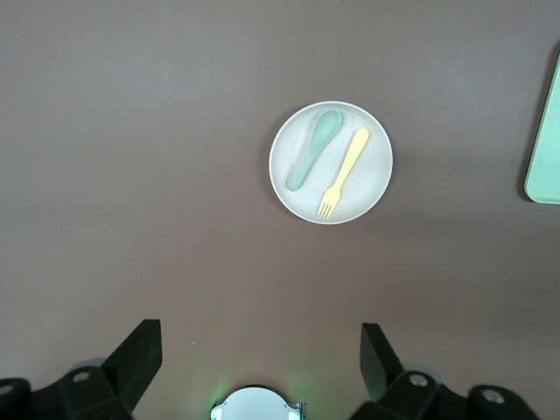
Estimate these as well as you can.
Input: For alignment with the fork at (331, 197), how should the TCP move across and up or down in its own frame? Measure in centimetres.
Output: Move 9.2 cm right and 5.4 cm up.
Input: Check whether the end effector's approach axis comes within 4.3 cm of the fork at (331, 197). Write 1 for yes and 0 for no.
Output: 0
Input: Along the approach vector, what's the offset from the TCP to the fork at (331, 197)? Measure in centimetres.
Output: That'd be 42.0 cm.
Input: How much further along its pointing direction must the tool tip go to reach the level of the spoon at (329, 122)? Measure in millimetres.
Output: Close to 388 mm.
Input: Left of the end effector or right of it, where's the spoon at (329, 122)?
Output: Pretty sure it's right.
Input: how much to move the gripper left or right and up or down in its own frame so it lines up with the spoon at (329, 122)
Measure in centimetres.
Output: Go 8.3 cm right and 17.4 cm up.
